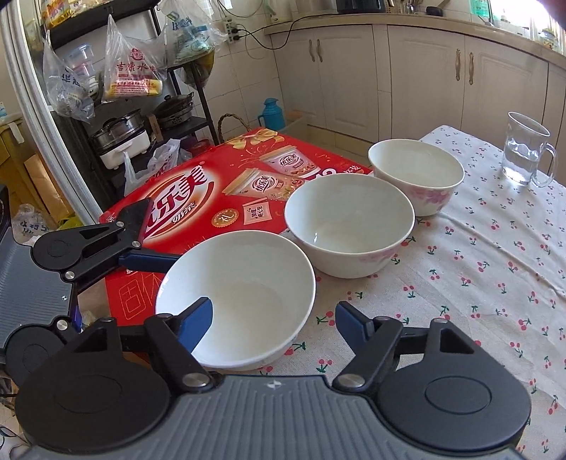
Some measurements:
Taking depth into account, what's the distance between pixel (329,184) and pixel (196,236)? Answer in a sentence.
The actual distance between pixel (329,184) and pixel (196,236) is close to 19.3 cm.

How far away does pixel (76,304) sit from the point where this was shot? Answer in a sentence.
The distance from the camera to pixel (76,304) is 12.5 cm.

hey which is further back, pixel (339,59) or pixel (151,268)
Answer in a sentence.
Between pixel (339,59) and pixel (151,268), the greater distance from the camera belongs to pixel (339,59).

